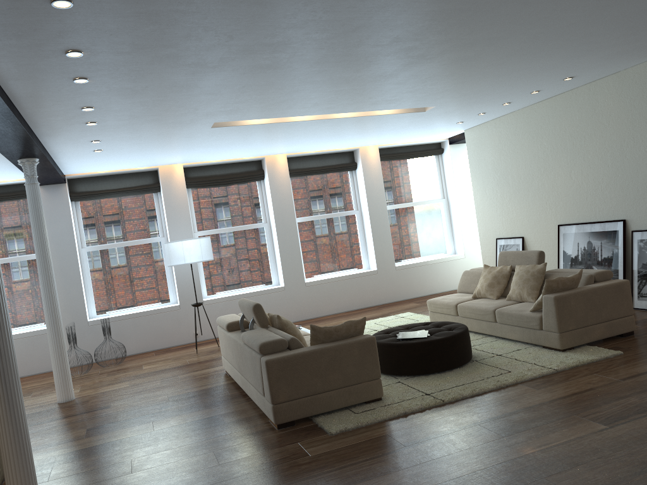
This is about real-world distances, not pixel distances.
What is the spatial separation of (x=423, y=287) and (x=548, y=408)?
22.3ft

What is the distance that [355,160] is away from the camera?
10835mm

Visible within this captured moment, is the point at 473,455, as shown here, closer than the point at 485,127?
Yes

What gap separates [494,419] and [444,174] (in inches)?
315

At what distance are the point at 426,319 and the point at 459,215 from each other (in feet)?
11.7

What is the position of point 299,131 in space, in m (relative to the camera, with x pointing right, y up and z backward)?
(-0.34, 1.57, -7.93)

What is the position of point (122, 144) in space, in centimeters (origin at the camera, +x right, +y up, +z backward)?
(-252, 123, -702)

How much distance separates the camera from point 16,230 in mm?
8948

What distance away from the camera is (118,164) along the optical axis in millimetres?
8461

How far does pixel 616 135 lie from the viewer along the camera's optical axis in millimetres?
7195

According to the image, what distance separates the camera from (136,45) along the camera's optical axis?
382 centimetres

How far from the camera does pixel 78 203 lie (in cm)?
926

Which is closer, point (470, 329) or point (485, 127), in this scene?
point (470, 329)

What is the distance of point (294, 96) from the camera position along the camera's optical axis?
586 centimetres

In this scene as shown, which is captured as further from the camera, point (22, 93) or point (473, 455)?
point (22, 93)

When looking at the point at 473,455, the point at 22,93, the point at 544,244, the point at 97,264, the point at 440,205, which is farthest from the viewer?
the point at 440,205

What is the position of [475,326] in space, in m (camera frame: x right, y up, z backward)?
(1.87, -1.04, -6.90)

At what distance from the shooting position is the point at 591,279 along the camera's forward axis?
5.94 meters

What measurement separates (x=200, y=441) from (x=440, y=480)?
2.13 m

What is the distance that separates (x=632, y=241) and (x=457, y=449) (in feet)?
15.8

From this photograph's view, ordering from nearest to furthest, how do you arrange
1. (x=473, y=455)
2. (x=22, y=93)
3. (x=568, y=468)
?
(x=568, y=468) → (x=473, y=455) → (x=22, y=93)

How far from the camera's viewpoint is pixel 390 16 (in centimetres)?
397

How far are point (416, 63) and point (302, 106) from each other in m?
1.57
